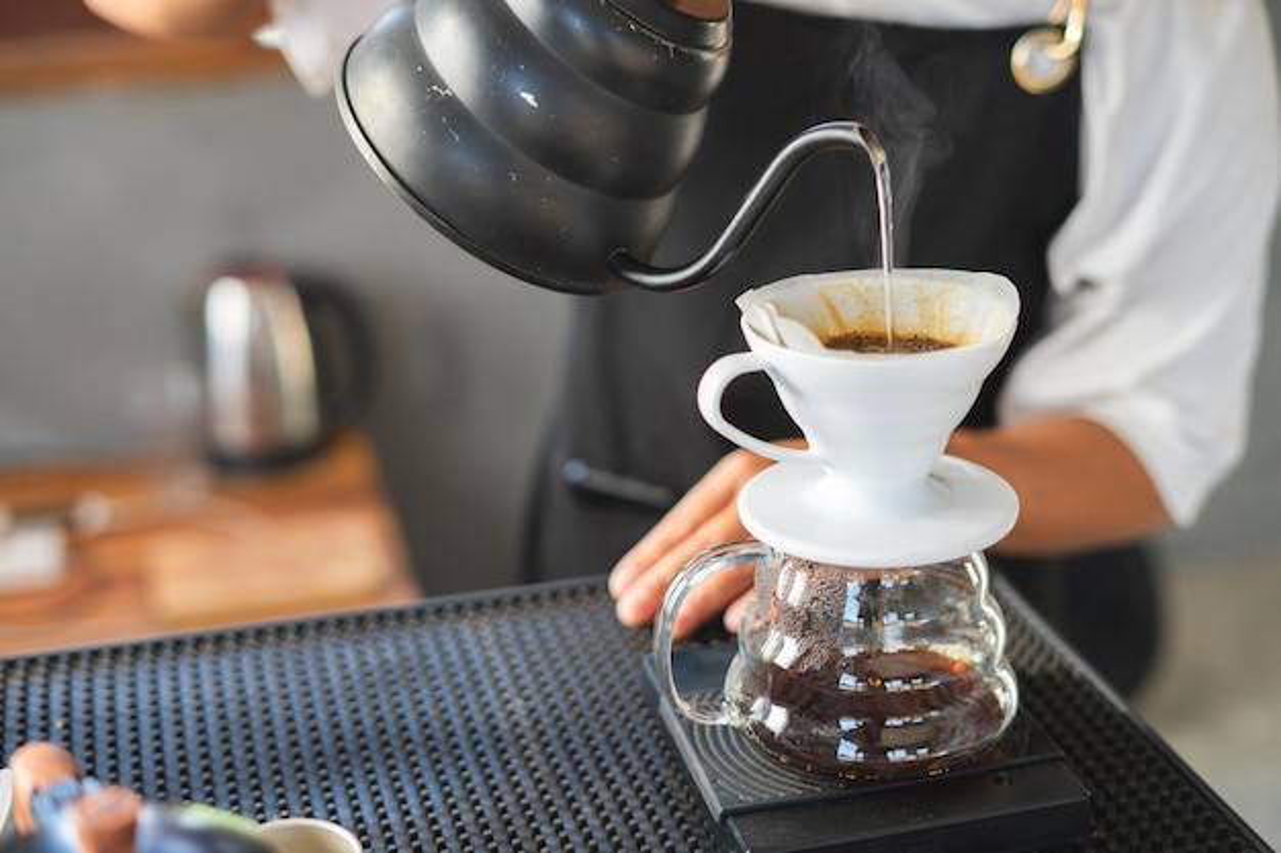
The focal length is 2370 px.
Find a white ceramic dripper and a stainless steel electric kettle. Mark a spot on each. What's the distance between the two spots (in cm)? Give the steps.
White ceramic dripper: at (874, 418), depth ≈ 101.8 cm
Stainless steel electric kettle: at (279, 365), depth ≈ 226.1 cm
Offset in the image plane ≈ 44.9 cm
Depth offset = 226.1 - 101.8 = 124.3 cm
Straight-line distance = sqrt(offset in the image plane^2 + depth offset^2) = sqrt(44.9^2 + 124.3^2) = 132.2 cm
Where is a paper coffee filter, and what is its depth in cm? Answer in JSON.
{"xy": [911, 303], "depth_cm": 107.6}
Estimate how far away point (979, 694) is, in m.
1.101
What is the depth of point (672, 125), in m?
1.072
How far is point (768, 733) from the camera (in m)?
1.100
